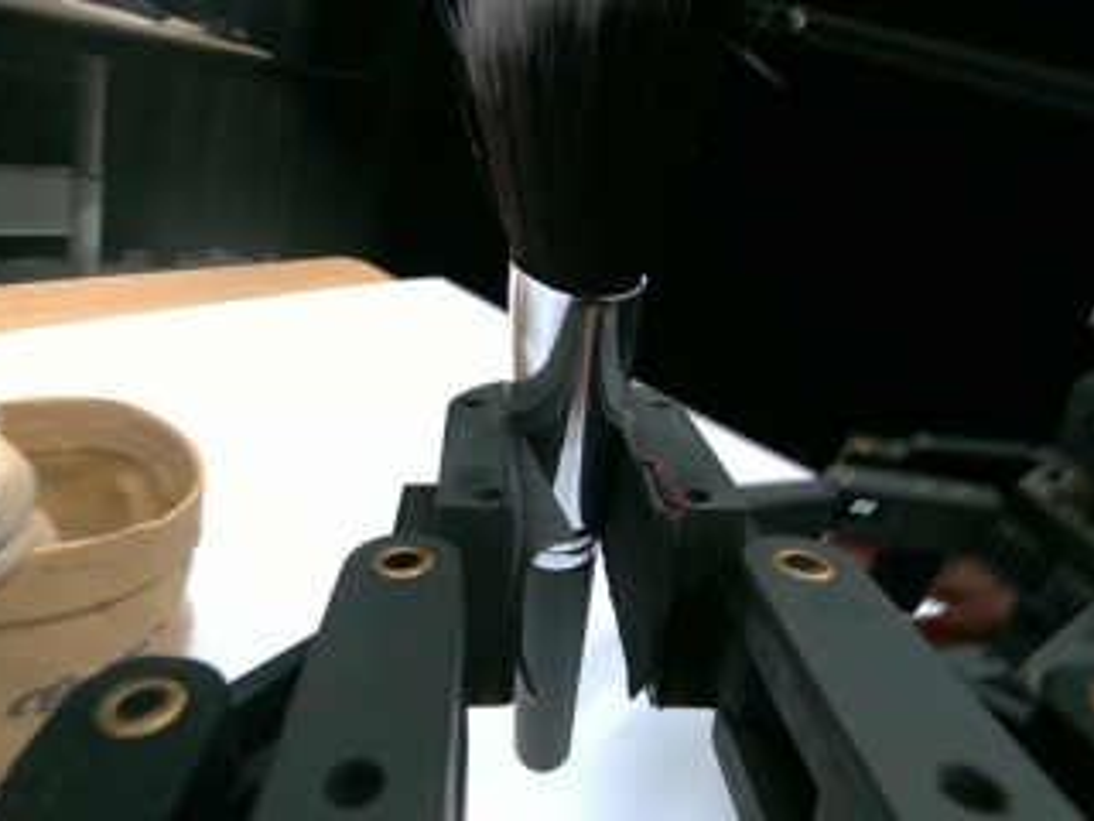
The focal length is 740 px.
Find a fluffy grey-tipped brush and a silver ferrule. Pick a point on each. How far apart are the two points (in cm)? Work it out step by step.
Fluffy grey-tipped brush: at (589, 73), depth ≈ 6.6 cm
Silver ferrule: at (572, 333), depth ≈ 8.4 cm
Difference across the image ≈ 2.1 cm
Depth difference = 8.4 - 6.6 = 1.8 cm
Distance = sqrt(difference across the image^2 + depth difference^2) = sqrt(2.1^2 + 1.8^2) = 2.8 cm
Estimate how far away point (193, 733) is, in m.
0.054
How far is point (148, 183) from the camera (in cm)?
209.6
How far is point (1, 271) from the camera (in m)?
1.847
